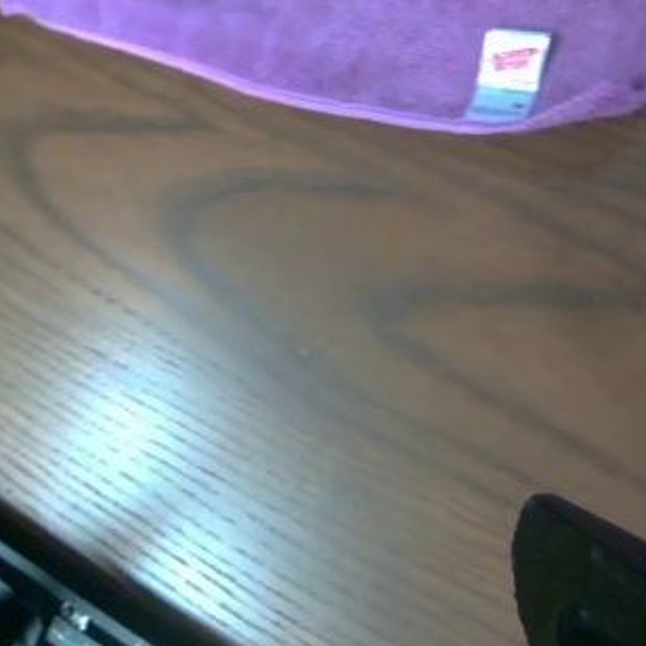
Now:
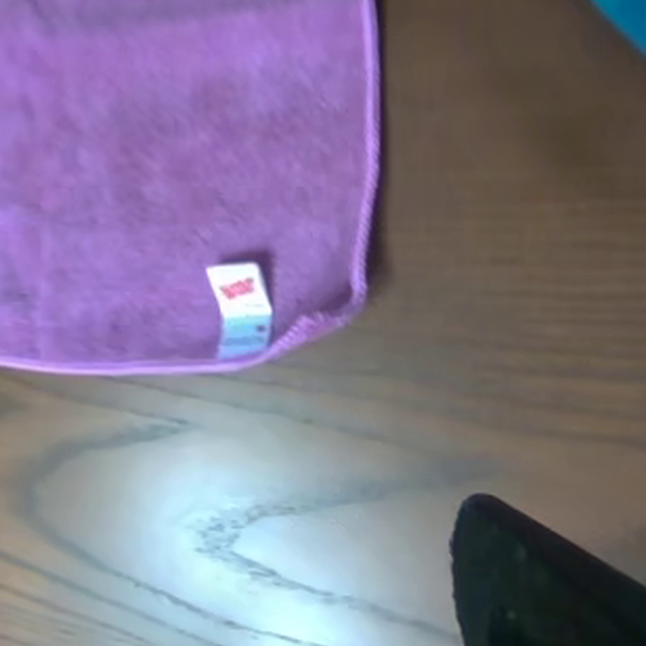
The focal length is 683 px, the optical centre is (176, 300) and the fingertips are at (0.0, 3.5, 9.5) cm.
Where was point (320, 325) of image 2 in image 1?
[585, 116]
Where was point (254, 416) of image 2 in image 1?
[469, 195]
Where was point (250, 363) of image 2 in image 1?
[501, 129]
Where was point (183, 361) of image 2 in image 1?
[419, 117]
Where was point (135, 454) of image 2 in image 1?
[318, 203]
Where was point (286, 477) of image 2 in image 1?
[478, 264]
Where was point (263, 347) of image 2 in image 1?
[519, 119]
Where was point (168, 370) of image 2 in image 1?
[399, 121]
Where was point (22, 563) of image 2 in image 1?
[146, 284]
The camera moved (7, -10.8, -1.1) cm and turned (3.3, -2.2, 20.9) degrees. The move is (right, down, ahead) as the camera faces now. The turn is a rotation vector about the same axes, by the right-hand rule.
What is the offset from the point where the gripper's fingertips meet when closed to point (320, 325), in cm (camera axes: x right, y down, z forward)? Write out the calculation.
Same point in image 1: (585, 116)
Lens distortion: small
Corrected for the turn = (585, 116) rotated by (-3.3, 2.2, -20.9) degrees = (526, 15)
Shift in y = 15 - 325 = -310 px
Pixels from centre = 15 - 300 = -285 px
Depth = (focal length × move down - pixels from centre × move ahead) / shift = (683 × (-10.8) - (-285) × (-1.1)) / (-310) = (-7376.4 - 313.5) / (-310) = -7689.9 / (-310) = 24.8 cm
Right of the camera = (x - centre x) × depth / focal length = (320 - 176) × 24.8 / 683 = 5.2 cm
Down from the camera = (y - centre y) × depth / focal length = (325 - 300) × 24.8 / 683 = 0.9 cm
Offset = (right, down, depth) - fingertips = (5.2, 0.9, 24.8) - (0.0, 3.5, 9.5) = (5.2, -2.6, 15.3) cm
If I closed now, would that point be between the fingertips? no
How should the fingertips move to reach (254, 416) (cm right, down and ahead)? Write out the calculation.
Same point in image 1: (469, 195)
Lens distortion: small
Corrected for the turn = (469, 195) rotated by (-3.3, 2.2, -20.9) degrees = (446, 130)
Shift in y = 130 - 416 = -286 px
Pixels from centre = 130 - 300 = -170 px
Depth = (focal length × move down - pixels from centre × move ahead) / shift = (683 × (-10.8) - (-170) × (-1.1)) / (-286) = (-7376.4 - 187) / (-286) = -7563.4 / (-286) = 26.4 cm
Right of the camera = (x - centre x) × depth / focal length = (254 - 176) × 26.4 / 683 = 3.0 cm
Down from the camera = (y - centre y) × depth / focal length = (416 - 300) × 26.4 / 683 = 4.5 cm
Offset = (right, down, depth) - fingertips = (3.0, 4.5, 26.4) - (0.0, 3.5, 9.5) = (3.0, 1.0, 16.9) cm
If I closed now, would that point be between the fingertips? no
